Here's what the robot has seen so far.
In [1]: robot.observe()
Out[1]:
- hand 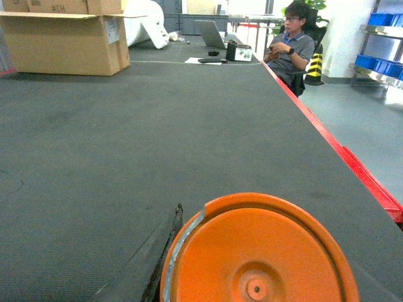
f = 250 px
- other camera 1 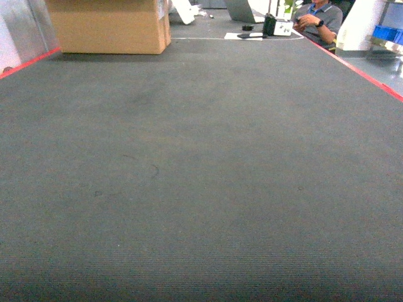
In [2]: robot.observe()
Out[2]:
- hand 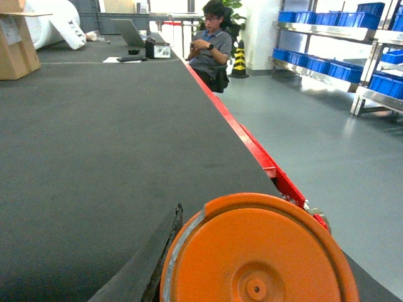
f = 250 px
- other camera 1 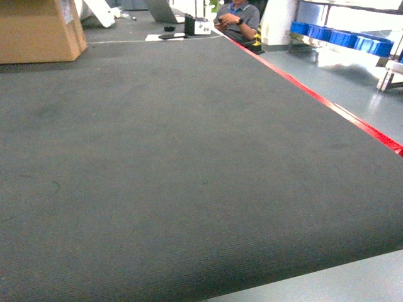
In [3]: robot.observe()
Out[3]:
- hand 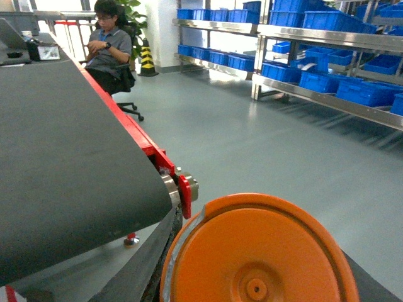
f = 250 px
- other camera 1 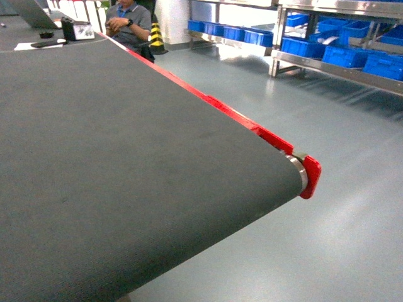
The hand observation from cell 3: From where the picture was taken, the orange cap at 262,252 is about six centimetres away.
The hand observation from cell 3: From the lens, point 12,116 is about seventy-six centimetres away.
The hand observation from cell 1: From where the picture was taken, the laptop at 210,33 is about one hundred ninety-four centimetres away.
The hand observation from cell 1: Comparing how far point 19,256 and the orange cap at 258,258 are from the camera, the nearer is the orange cap at 258,258.
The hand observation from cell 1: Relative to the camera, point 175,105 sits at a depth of eighty-six centimetres.
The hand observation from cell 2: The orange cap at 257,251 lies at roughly six centimetres from the camera.
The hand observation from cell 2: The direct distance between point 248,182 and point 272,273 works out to forty-three centimetres.
